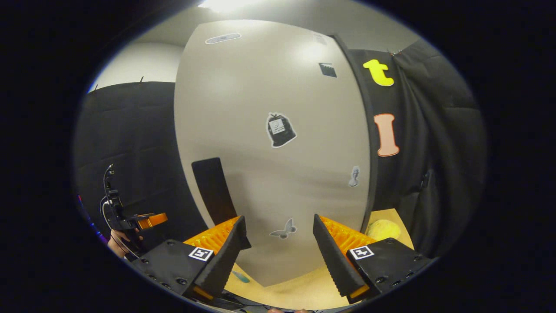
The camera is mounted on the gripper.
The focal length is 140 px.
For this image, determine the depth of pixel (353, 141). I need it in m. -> It's 0.292 m away.
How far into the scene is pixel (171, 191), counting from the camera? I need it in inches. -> Roughly 31.6 in.
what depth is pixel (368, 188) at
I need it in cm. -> 32.3 cm or so.
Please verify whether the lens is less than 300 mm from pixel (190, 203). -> No
